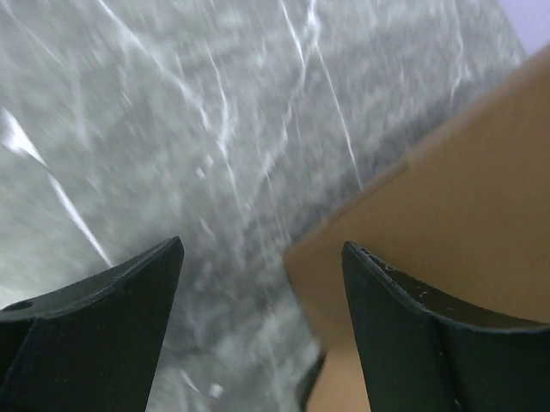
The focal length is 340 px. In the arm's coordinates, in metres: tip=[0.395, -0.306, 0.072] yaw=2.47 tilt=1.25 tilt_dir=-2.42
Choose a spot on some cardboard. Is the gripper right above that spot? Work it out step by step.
Cardboard: at (457, 216)
Where the gripper would land: (220, 264)
Offset right in the image ≈ 0.041 m
Offset up in the image ≈ 0.003 m
Image right, in the arm's axes = (cos(yaw), sin(yaw)) = (cos(2.47), sin(2.47)) = (-0.783, 0.622)
Image up, in the arm's axes = (-sin(yaw), cos(yaw)) = (-0.622, -0.783)
Move = offset right × image right + offset up × image up = 0.041 × (-0.783, 0.622) + 0.003 × (-0.622, -0.783) = (-0.034, 0.023) m
Goal = tip + move = (0.395, -0.306) + (-0.034, 0.023) = (0.361, -0.283) m
Distance to move = √((-0.034)² + 0.023²) = 0.041 m
Lined up (within 0.02 m)? 0.041 ≥ 0.02, so no
